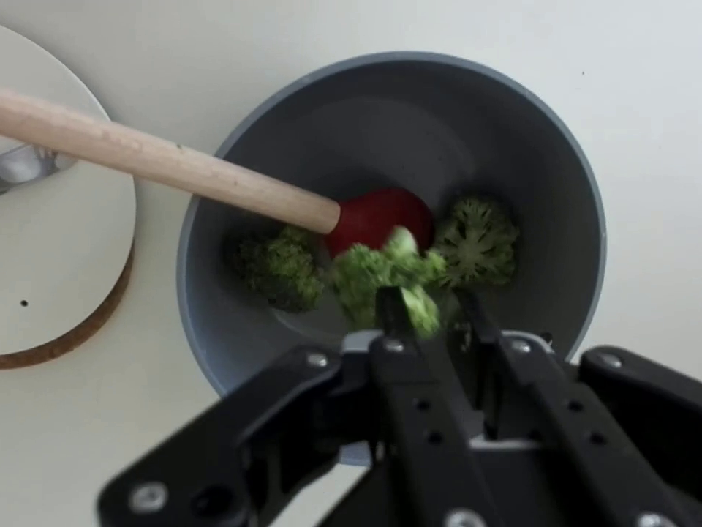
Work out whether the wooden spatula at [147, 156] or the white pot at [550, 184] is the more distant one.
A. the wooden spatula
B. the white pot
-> B. the white pot
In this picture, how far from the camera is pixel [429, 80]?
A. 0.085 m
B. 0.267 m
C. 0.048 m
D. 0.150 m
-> B. 0.267 m
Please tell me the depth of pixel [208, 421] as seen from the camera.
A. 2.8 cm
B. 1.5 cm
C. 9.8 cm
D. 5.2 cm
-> C. 9.8 cm
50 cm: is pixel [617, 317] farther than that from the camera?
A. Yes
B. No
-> B. No
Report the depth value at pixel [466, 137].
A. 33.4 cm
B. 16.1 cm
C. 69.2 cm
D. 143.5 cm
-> A. 33.4 cm
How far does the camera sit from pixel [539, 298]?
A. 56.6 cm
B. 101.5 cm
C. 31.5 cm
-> C. 31.5 cm
